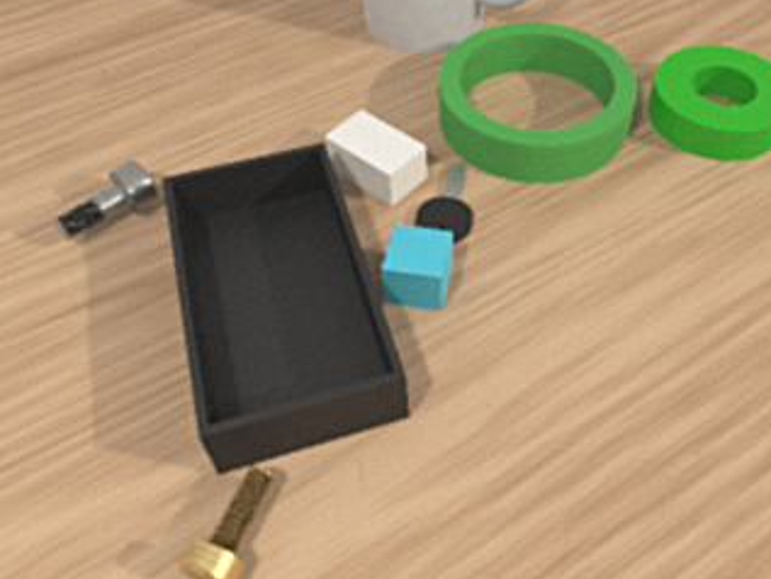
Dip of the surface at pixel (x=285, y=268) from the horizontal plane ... 0°
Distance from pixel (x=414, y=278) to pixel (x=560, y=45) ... 17.2 cm
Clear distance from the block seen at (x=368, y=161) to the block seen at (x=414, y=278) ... 3.2 cm
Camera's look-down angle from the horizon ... 52°
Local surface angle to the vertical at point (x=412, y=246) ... 90°
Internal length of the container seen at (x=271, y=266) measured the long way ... 12.0 cm
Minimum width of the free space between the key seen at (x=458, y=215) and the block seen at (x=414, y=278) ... 1.2 cm
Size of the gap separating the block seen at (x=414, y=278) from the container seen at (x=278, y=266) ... 0.5 cm
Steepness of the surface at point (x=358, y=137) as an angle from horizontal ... 1°
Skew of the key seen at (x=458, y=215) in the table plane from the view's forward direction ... 21°
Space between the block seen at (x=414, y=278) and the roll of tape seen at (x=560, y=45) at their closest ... 6.0 cm
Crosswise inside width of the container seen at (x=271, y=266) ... 6.4 cm
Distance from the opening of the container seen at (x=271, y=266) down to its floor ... 2.5 cm
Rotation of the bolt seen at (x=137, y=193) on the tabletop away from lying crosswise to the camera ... 43°
